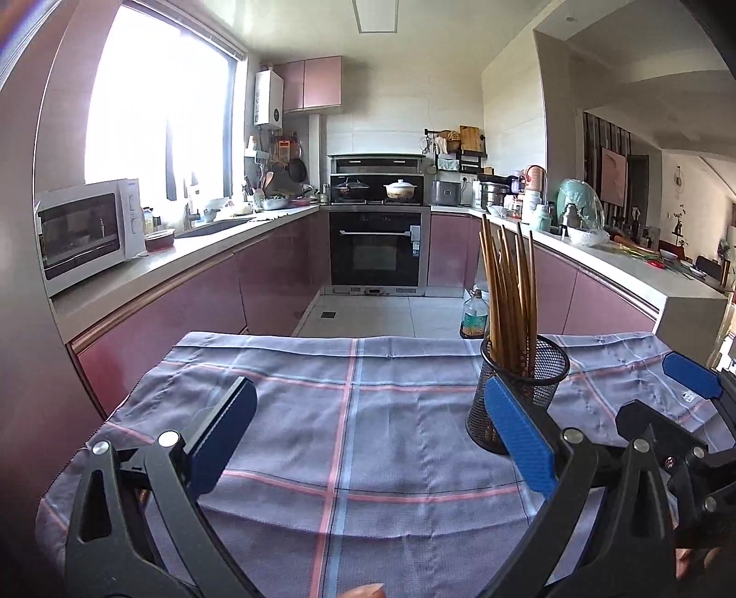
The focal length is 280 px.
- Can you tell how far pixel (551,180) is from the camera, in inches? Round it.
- 55 in
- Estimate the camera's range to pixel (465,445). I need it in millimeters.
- 246 mm
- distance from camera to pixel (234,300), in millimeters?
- 968 mm
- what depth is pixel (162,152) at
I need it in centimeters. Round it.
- 113 cm
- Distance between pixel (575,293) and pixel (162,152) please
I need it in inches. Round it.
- 83 in
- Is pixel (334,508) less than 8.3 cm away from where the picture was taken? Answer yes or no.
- No
